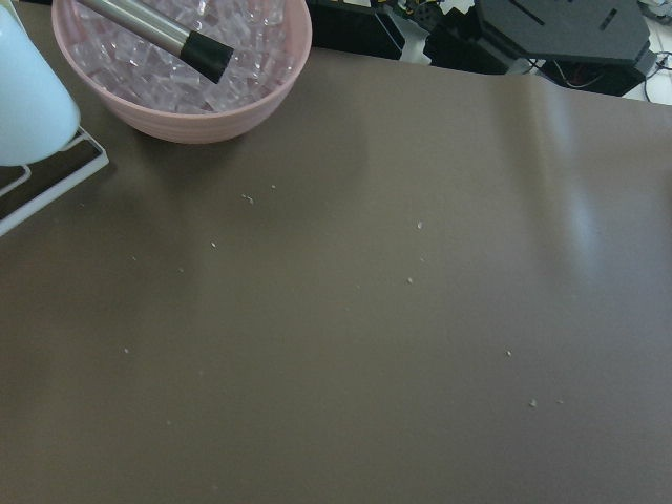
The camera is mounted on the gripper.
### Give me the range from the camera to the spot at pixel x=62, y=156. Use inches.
16.3 in

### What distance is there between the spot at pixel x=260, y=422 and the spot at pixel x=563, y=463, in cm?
26.4 cm

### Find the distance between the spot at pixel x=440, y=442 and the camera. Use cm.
40.6 cm

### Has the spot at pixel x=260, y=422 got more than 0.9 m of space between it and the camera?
no

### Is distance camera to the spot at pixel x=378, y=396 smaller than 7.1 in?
no

